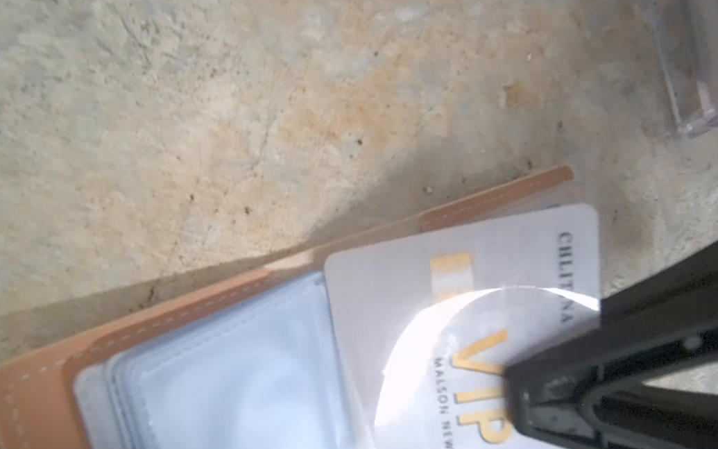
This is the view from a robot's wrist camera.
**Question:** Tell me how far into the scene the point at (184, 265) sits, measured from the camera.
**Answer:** 89 millimetres.

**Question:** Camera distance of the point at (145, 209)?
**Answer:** 85 millimetres.

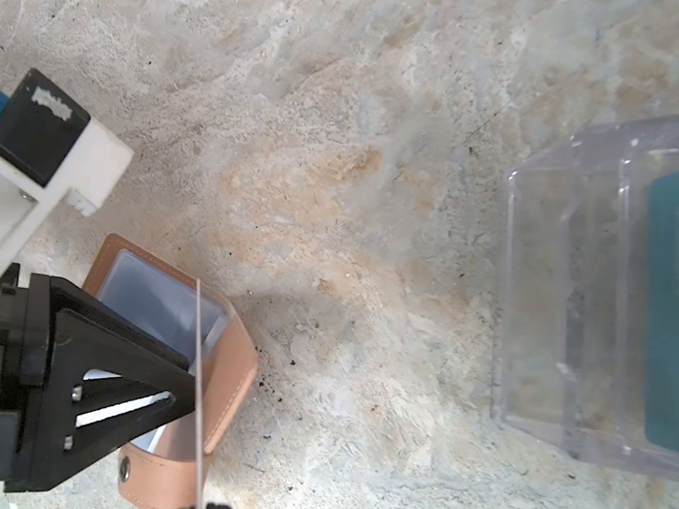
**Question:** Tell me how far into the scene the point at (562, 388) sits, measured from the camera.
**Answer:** 220 millimetres.

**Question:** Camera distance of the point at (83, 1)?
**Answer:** 312 millimetres.

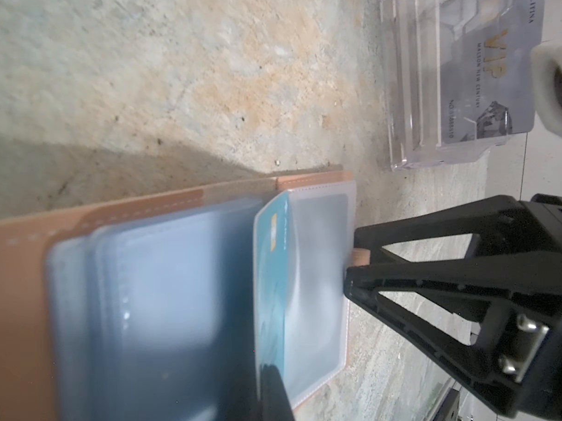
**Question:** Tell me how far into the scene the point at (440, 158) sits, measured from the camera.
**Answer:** 225 millimetres.

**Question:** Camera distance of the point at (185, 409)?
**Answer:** 84 millimetres.

